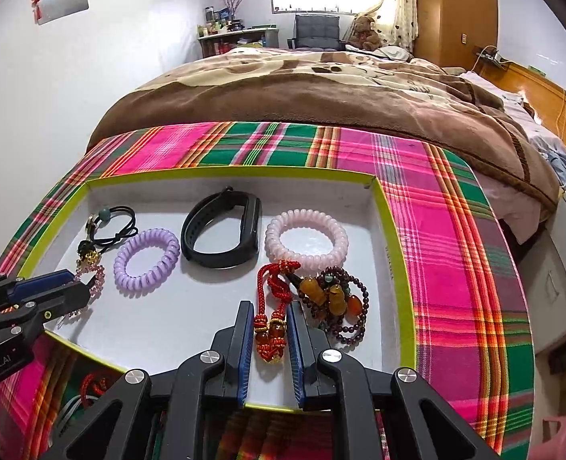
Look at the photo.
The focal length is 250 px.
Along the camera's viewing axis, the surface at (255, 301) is 13.8 centimetres out.
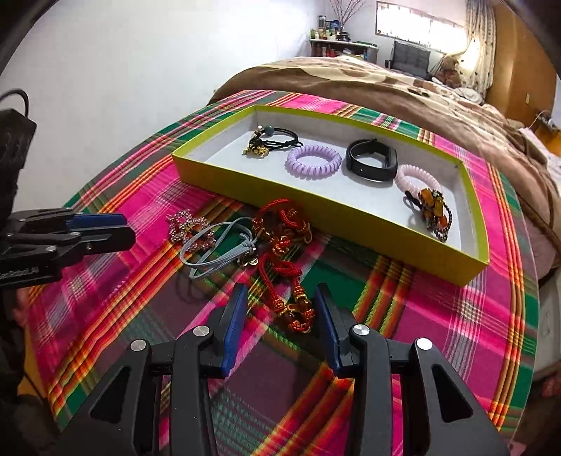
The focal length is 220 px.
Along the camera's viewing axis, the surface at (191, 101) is 124.6 centimetres out.
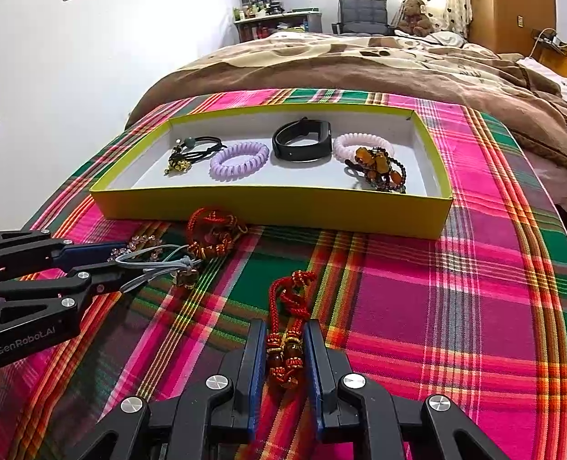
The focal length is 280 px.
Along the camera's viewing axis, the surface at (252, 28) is 222.8 centimetres out.
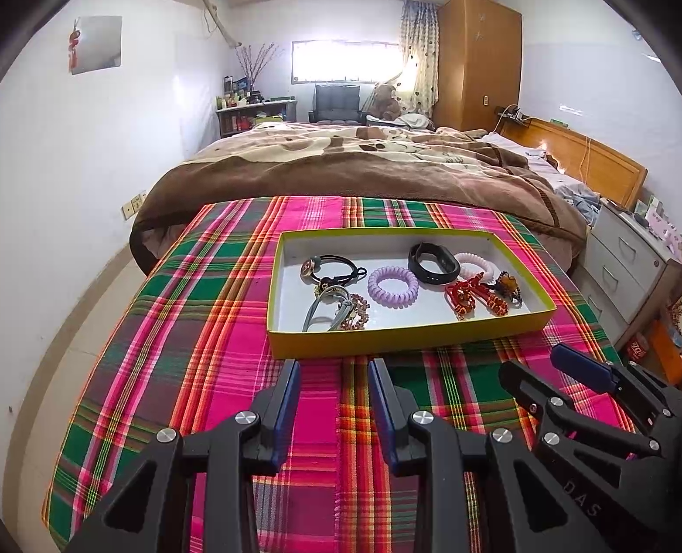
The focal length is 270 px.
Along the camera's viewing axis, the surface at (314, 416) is 16.6 centimetres out.
